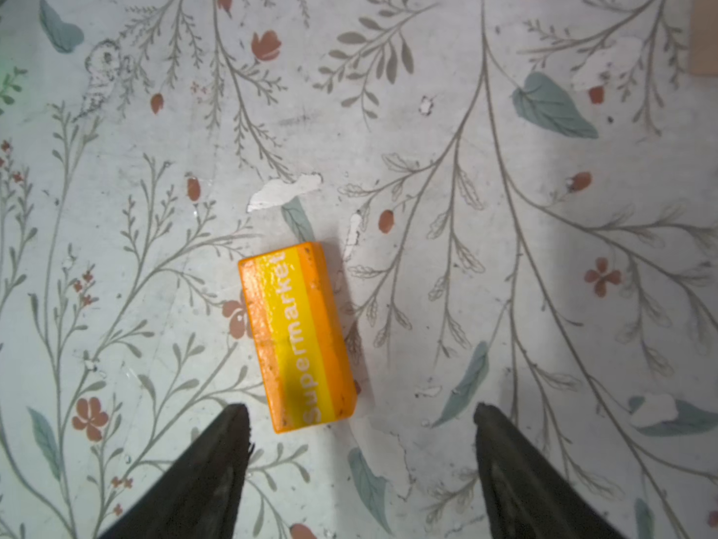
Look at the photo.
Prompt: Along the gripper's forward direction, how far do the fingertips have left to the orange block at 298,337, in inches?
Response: 1.0in

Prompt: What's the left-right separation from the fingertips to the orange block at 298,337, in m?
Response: 0.021m left

